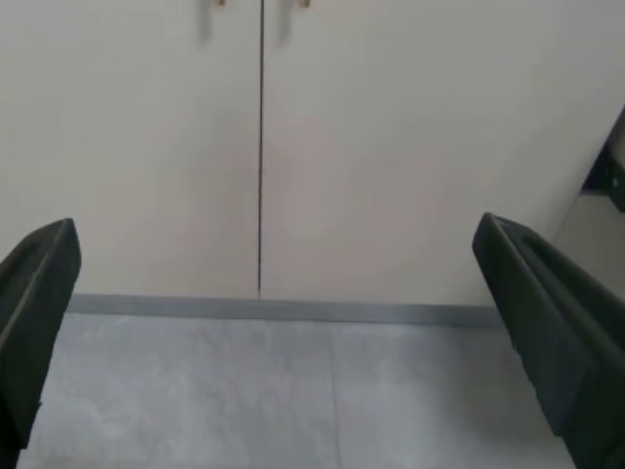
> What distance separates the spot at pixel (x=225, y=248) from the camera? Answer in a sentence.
From where the picture was taken, the spot at pixel (x=225, y=248) is about 80.0 centimetres away.
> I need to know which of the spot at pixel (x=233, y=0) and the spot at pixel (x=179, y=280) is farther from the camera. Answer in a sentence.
For the spot at pixel (x=233, y=0) versus the spot at pixel (x=179, y=280), the deeper object is the spot at pixel (x=179, y=280).
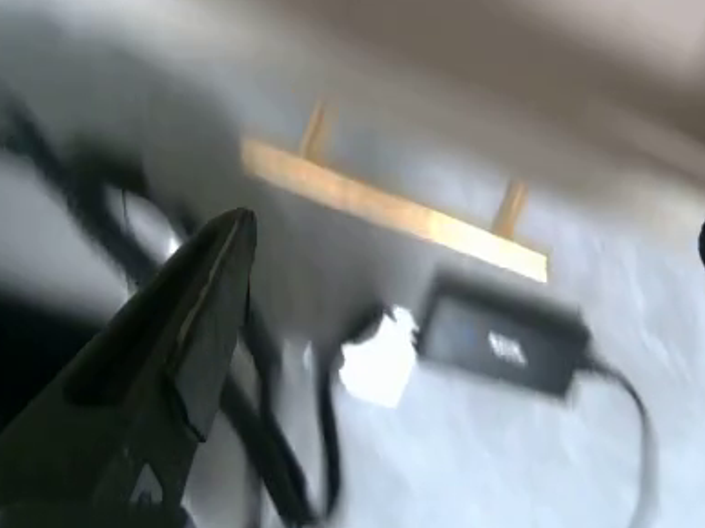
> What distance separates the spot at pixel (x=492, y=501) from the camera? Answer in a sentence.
From where the picture was taken, the spot at pixel (x=492, y=501) is about 77.1 centimetres away.
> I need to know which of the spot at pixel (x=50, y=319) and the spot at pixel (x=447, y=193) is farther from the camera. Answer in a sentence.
For the spot at pixel (x=50, y=319) versus the spot at pixel (x=447, y=193), the deeper object is the spot at pixel (x=447, y=193).
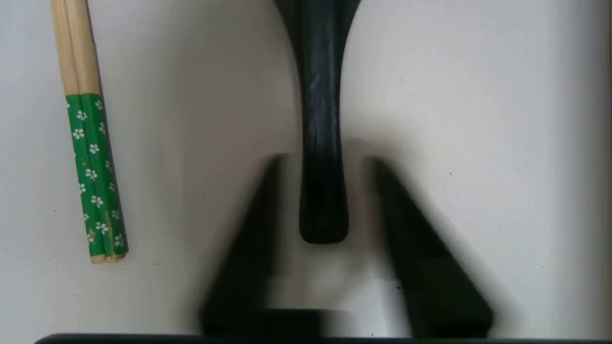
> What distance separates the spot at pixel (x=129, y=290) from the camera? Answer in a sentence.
From where the picture was taken, the spot at pixel (x=129, y=290) is about 15.2 centimetres away.
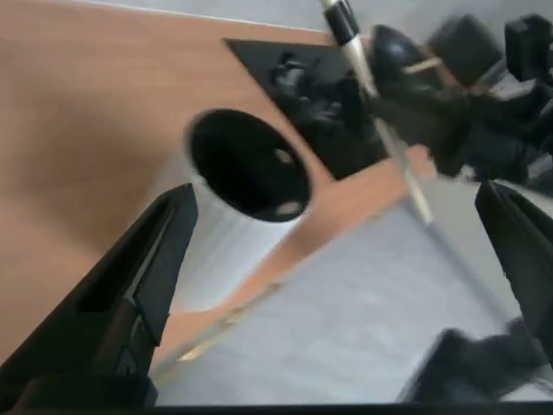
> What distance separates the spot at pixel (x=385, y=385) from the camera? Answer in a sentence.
From where the picture was taken, the spot at pixel (x=385, y=385) is about 169.5 centimetres away.
